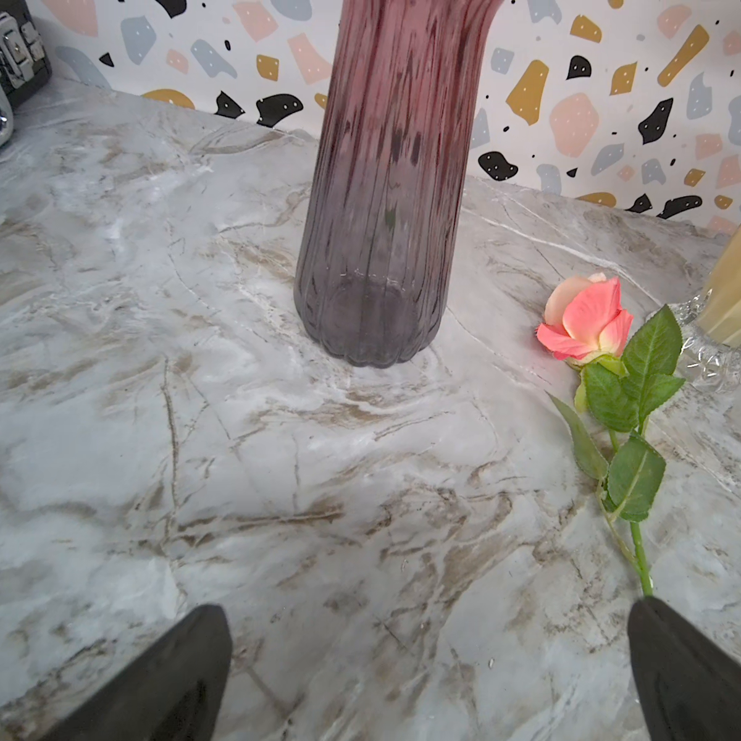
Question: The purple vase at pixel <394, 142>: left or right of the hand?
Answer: left

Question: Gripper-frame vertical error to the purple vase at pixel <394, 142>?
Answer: 95 millimetres up

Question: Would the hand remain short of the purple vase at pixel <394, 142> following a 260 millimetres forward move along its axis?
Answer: No

